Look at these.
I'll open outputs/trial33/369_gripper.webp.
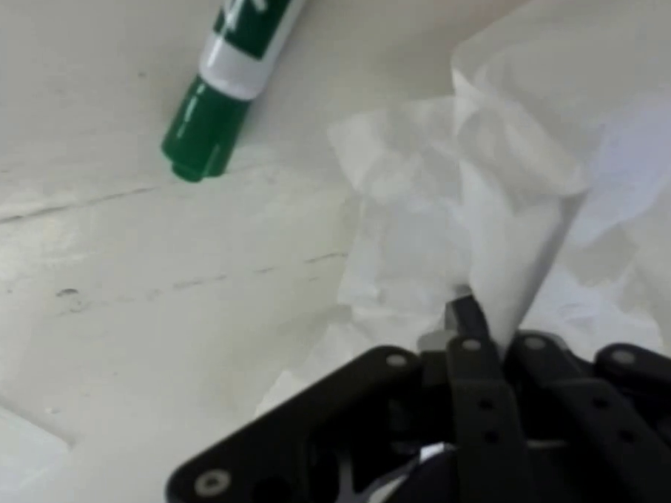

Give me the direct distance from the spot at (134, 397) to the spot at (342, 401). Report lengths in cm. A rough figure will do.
Approx. 14 cm.
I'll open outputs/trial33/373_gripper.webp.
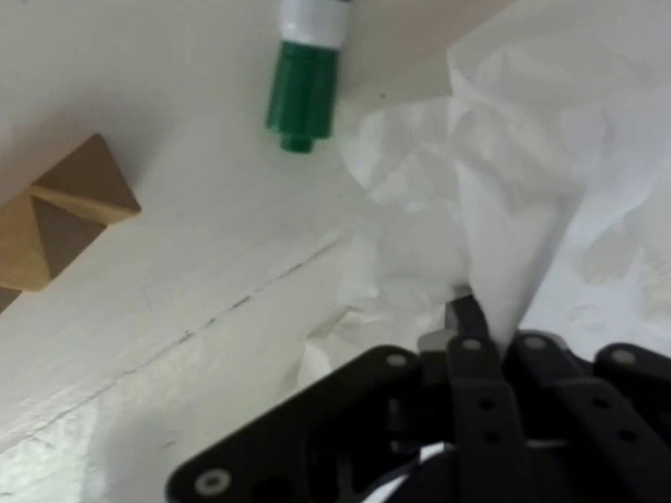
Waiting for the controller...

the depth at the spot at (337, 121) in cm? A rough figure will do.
Approx. 16 cm.
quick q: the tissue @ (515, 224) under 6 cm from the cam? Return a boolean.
False
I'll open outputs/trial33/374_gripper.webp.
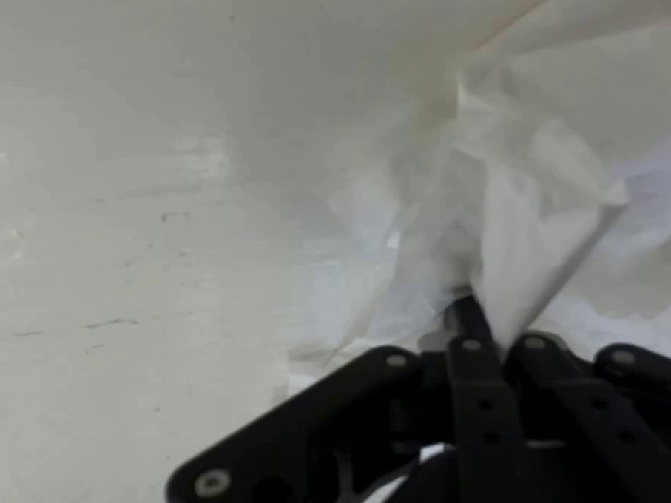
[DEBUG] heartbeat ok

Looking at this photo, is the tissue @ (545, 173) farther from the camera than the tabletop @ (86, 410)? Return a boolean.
False
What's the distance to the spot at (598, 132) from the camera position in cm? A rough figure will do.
Approx. 14 cm.
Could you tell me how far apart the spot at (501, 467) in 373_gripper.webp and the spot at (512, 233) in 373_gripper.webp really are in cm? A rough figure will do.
Approx. 7 cm.
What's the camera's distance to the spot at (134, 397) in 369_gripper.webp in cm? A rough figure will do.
Approx. 22 cm.
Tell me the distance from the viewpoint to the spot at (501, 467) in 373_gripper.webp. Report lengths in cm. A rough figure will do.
Approx. 8 cm.
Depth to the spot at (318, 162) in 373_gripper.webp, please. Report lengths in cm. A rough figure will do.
Approx. 17 cm.
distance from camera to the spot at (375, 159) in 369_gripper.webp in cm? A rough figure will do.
Approx. 17 cm.
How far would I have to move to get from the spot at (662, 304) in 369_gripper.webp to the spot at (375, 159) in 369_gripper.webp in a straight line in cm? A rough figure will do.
Approx. 15 cm.
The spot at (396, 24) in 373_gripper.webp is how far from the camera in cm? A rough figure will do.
Approx. 15 cm.
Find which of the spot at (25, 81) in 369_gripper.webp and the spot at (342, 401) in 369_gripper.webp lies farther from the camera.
The spot at (25, 81) in 369_gripper.webp.
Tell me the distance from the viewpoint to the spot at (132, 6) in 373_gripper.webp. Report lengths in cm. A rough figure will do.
Approx. 14 cm.
